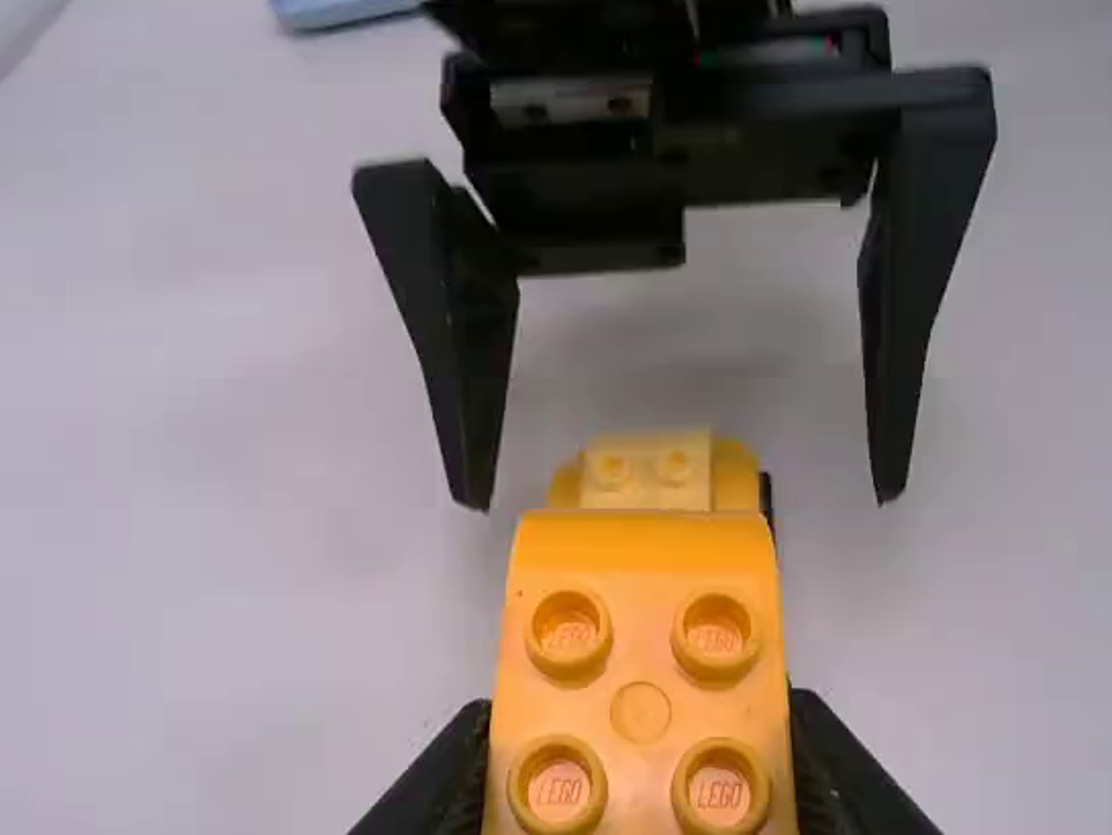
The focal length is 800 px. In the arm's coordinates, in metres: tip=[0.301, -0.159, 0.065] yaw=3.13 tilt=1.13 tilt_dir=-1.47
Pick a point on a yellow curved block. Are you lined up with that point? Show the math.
Yellow curved block: pixel (641, 805)
Going straight down, the gripper lands at: (641, 740)
Error right in the image ≈ 0.002 m
Error up in the image ≈ -0.010 m
Image right, in the arm's axes = (cos(yaw), sin(yaw)) = (cos(3.13), sin(3.13)) = (-1.000, 0.012)
Image up, in the arm's axes = (-sin(yaw), cos(yaw)) = (-0.012, -1.000)
Move = error right · image right + error up · image up = 0.002 · (-1.000, 0.012) + (-0.010) · (-0.012, -1.000) = (-0.002, 0.010) m
New position = tip + move = (0.301, -0.159) + (-0.002, 0.010) = (0.299, -0.149) m
Distance to move = √((-0.002)² + 0.010²) = 0.010 m
Lined up (within 0.02 m)? 0.010 < 0.02, so yes
